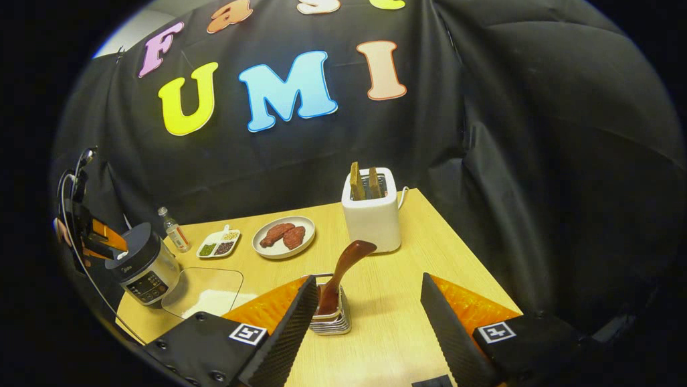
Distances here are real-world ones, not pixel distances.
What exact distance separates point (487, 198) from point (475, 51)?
700 mm

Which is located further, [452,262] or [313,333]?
[452,262]

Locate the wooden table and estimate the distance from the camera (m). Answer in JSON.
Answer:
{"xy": [393, 346], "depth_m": 0.244}

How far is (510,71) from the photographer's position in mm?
448

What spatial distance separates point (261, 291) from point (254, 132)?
0.63 metres

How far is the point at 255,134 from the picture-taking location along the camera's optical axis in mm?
757

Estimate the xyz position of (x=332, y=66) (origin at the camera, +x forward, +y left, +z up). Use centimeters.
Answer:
(69.2, 6.0, 55.1)

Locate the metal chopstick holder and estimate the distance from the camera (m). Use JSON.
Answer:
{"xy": [332, 319], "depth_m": 0.272}

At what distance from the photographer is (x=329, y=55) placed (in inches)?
26.49

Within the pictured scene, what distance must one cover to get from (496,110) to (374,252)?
0.73 m

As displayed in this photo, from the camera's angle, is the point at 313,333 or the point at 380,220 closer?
the point at 313,333

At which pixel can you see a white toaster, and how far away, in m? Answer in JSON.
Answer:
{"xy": [372, 215], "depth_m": 0.441}

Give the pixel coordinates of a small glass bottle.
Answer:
(173, 229)

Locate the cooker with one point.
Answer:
(143, 269)

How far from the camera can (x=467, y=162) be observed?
2.591 ft

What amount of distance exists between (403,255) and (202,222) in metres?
0.92

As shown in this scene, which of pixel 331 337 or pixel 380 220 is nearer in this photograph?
pixel 331 337

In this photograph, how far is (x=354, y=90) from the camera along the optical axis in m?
0.74

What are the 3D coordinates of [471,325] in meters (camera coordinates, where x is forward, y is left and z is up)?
(0.067, -0.056, -0.070)

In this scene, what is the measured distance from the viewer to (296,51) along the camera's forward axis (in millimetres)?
649

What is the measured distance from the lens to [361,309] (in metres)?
0.33

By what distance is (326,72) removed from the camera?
699 mm

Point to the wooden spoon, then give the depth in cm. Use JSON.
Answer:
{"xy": [344, 269], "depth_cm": 28.0}
